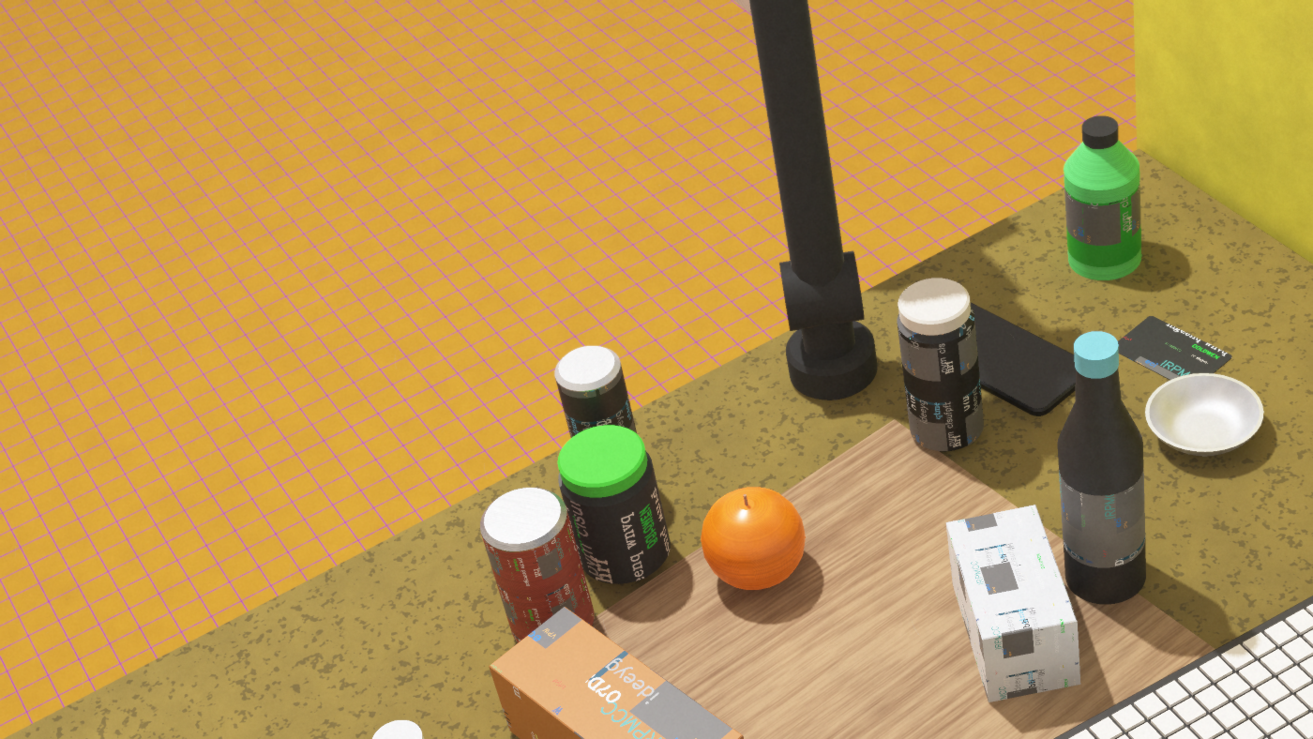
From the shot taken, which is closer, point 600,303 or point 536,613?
point 536,613

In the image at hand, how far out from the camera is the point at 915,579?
5.497ft

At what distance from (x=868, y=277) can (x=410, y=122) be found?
38.95 inches

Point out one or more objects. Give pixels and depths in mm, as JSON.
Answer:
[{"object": "card", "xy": [1169, 350], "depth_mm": 1821}, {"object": "bottle", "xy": [1101, 481], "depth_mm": 1541}]

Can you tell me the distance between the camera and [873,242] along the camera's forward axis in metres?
3.45

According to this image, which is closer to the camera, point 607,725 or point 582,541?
point 607,725

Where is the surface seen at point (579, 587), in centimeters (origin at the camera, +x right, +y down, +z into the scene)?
(-5.9, 16.5, 165.4)

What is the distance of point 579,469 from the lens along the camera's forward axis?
1664 millimetres

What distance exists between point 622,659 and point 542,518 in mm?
127

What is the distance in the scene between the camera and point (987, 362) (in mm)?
1836

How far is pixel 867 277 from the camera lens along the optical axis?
3.39 metres

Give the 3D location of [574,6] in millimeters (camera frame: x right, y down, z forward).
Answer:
(-156, -689, 4136)

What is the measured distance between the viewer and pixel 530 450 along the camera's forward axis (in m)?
3.22

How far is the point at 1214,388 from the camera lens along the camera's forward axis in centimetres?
175.9

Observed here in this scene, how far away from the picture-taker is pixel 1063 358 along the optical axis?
1.82m

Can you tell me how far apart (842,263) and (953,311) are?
13.4 centimetres

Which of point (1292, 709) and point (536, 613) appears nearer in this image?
point (1292, 709)

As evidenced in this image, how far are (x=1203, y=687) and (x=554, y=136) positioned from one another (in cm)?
243.9
